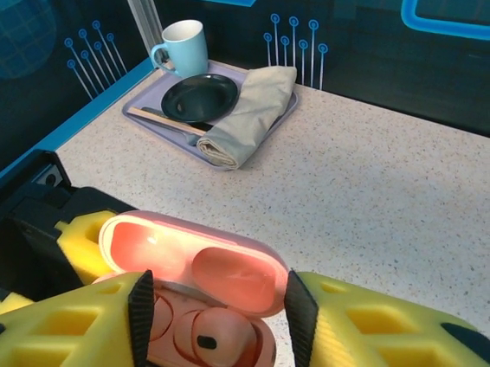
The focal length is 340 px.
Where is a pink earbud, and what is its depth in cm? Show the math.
Location: (217, 337)
Endpoints: (174, 337), (256, 337)
Size in the image = 256 - 174 = 82 px
Actual size ≈ 2.3 cm
Distance from the camera = focal length · actual size / size in the image = 340 · 2.3 / 82 = 9.5 cm
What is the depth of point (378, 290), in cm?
38.4
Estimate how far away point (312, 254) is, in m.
0.43
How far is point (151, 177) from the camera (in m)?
0.57
